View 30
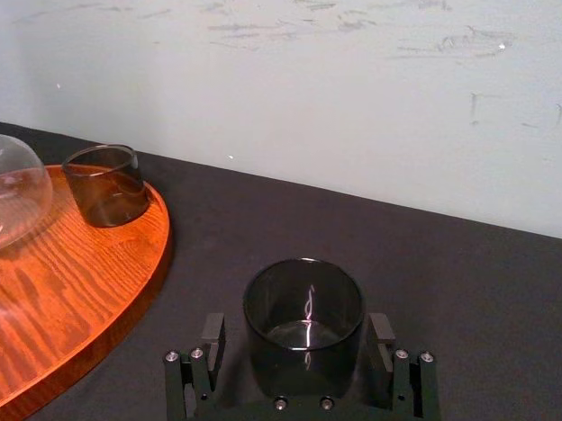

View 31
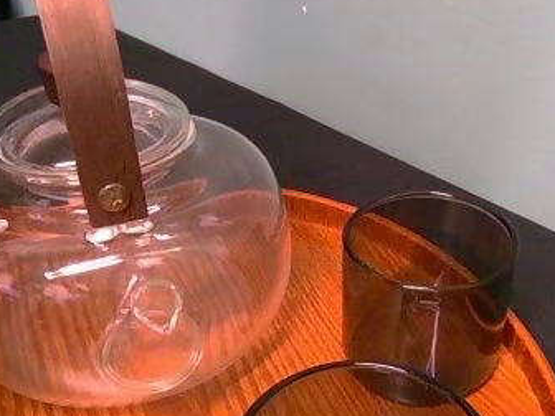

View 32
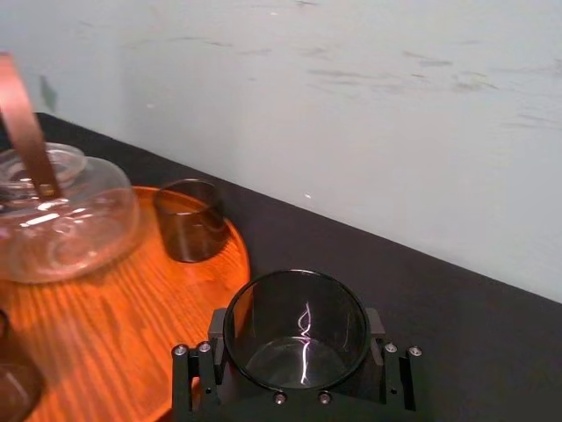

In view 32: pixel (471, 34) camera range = 270 millimeters
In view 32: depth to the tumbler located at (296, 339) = 192 millimeters
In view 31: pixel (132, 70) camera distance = 627 millimeters
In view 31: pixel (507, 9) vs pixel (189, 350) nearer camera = pixel (189, 350)
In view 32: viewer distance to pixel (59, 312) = 288 millimeters
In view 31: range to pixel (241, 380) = 266 millimeters
